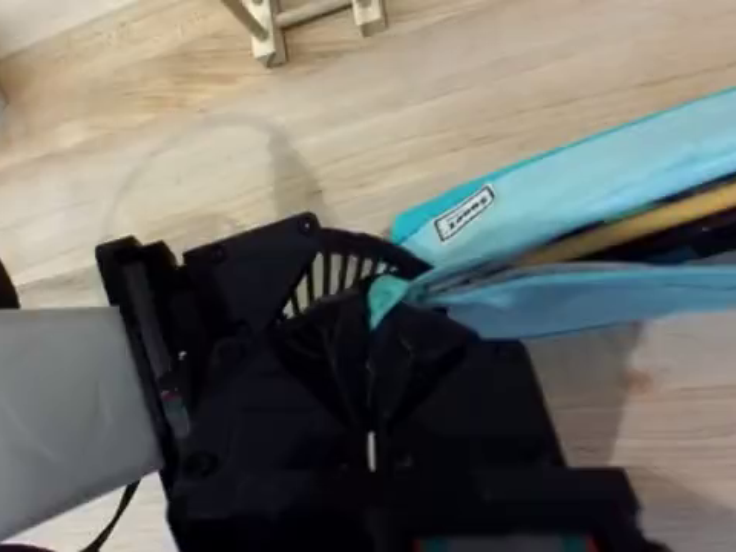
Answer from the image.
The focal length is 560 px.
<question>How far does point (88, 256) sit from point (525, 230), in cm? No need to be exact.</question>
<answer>31</answer>
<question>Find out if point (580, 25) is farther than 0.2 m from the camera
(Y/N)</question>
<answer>Y</answer>
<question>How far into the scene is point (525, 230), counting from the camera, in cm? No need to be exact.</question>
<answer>23</answer>
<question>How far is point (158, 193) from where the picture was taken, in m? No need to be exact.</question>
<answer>0.38</answer>
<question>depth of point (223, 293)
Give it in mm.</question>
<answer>205</answer>
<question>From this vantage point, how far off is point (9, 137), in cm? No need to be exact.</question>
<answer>43</answer>
